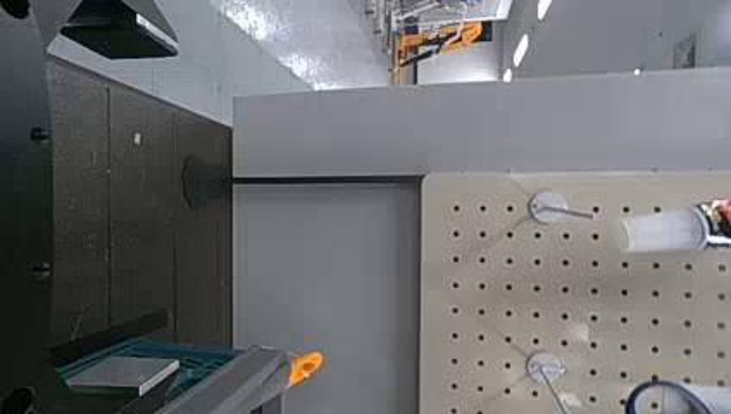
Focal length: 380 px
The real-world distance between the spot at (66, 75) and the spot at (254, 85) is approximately 147 centimetres.
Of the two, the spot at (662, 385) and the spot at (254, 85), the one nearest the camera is the spot at (662, 385).
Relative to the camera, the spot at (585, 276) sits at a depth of 40 centimetres.
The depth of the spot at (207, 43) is 135 centimetres.
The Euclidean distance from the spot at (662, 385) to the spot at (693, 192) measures 20 centimetres.
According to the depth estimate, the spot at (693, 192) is 38 centimetres from the camera.
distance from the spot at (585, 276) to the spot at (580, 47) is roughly 256 centimetres
